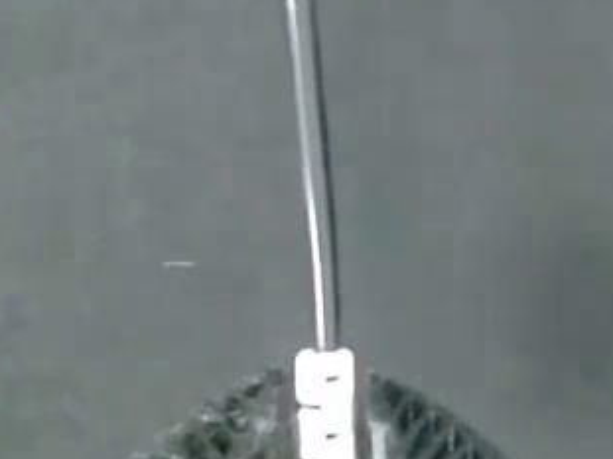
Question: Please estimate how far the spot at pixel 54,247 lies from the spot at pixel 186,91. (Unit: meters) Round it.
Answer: 0.04

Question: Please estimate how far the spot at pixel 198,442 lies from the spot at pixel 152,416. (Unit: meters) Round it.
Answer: 0.09

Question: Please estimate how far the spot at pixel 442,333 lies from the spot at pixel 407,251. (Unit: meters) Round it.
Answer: 0.02

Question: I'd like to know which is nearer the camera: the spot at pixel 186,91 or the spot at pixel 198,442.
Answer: spot at pixel 198,442

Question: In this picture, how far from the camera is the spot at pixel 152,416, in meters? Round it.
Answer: 0.20

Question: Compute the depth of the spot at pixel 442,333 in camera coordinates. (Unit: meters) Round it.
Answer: 0.20

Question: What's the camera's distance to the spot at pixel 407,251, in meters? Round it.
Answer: 0.20

